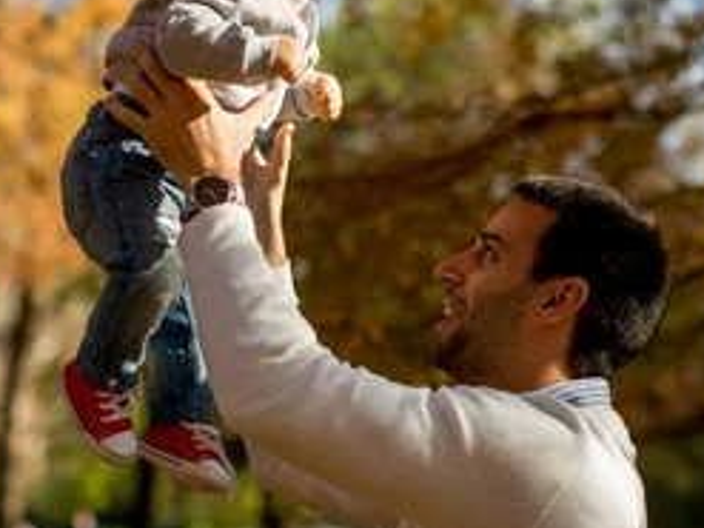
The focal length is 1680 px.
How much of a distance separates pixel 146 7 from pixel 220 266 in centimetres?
56

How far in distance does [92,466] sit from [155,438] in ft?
117

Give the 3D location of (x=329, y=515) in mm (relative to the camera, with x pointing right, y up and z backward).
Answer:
(-41, -441, -2976)

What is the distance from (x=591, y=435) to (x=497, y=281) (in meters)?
0.28

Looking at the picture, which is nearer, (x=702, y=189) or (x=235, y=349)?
(x=235, y=349)

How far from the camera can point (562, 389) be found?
258cm

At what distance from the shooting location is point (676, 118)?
6.40 m

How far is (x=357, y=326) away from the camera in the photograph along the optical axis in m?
5.80

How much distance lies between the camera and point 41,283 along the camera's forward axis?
17.2 metres

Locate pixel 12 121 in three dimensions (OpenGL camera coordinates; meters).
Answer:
(-2.80, 1.18, -13.72)

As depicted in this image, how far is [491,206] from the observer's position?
6.14 metres

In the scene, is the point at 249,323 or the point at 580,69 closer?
the point at 249,323

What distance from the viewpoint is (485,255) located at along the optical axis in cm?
265

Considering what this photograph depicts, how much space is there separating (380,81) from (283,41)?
17.2 metres

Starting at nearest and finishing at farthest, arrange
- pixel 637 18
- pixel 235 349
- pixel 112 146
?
pixel 235 349 → pixel 112 146 → pixel 637 18

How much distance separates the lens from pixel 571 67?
21.7 feet

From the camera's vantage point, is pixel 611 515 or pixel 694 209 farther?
pixel 694 209

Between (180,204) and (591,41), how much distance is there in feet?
21.1

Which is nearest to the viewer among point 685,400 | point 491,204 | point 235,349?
point 235,349

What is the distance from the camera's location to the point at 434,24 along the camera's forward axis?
8.48 m

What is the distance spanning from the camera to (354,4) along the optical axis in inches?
269

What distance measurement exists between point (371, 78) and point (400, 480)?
17778mm

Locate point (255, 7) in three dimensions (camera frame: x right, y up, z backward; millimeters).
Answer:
(-149, 393, -2558)
